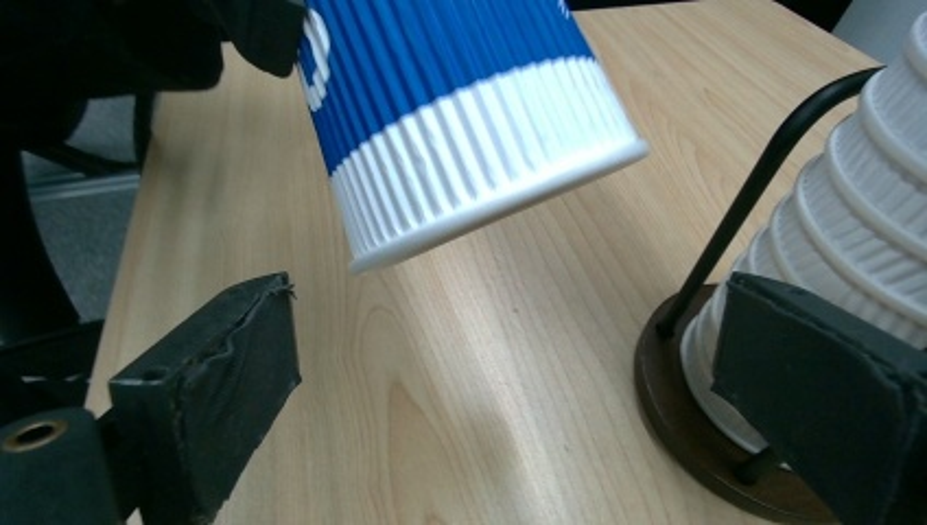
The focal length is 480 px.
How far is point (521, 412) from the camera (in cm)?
20.1
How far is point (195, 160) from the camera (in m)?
0.31
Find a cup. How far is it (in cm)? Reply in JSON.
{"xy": [471, 121], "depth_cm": 8.6}
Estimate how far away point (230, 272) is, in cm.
24.6
